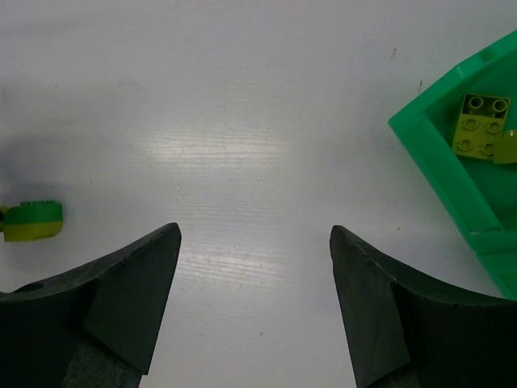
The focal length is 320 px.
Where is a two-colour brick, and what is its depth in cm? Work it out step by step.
Location: (32, 221)
Opposite edges: (30, 201), (32, 240)
Size in the image = sqrt((32 - 30)^2 + (240 - 201)^2) = 39 px
Real size ≈ 4.1 cm
Depth = focal length * real size / size in the image = 320 * 4.1 / 39 = 33.6 cm
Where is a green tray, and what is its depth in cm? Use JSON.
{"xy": [439, 166], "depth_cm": 22.7}
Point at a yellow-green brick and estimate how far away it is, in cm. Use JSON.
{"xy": [481, 124], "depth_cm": 23.6}
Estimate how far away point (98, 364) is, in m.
0.08
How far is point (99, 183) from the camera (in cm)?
34.5
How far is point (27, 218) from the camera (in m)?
0.33
